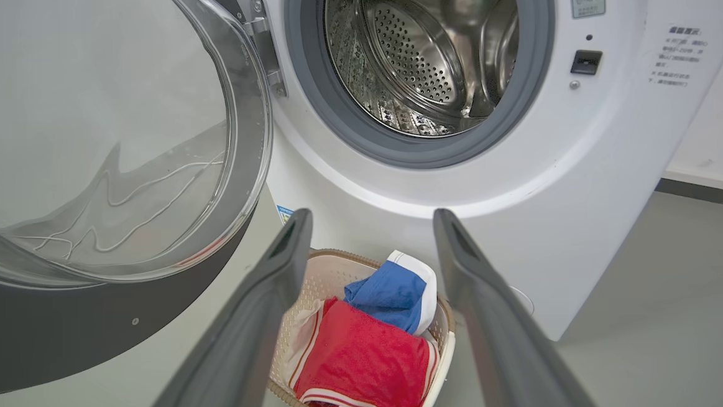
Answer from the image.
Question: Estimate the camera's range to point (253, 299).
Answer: Somewhere near 7.7 centimetres.

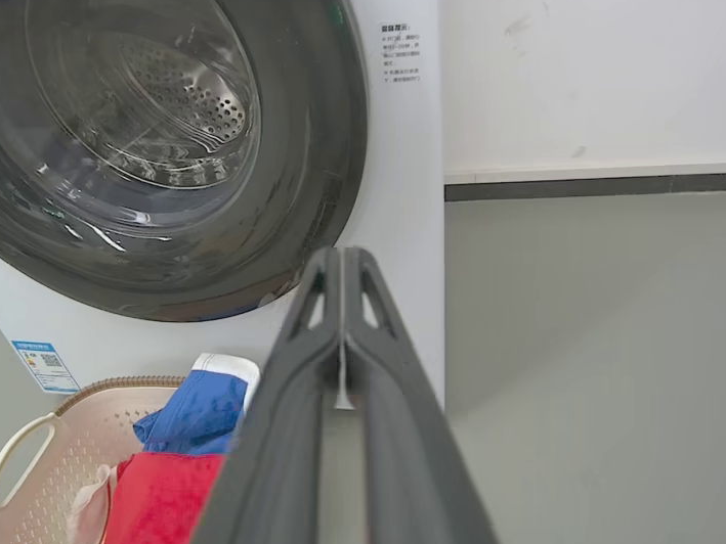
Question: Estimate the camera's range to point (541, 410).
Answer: Somewhere near 71.9 centimetres.

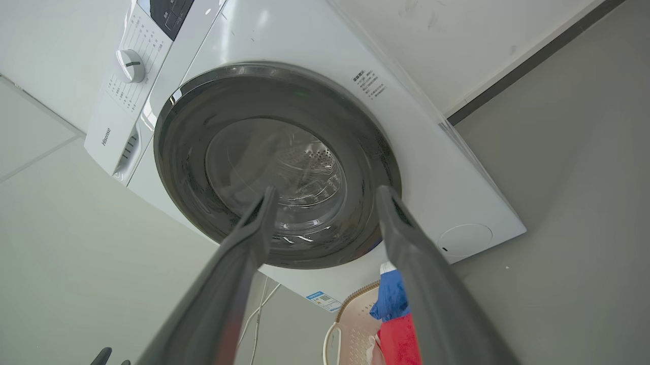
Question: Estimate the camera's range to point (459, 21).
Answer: Somewhere near 80.6 centimetres.

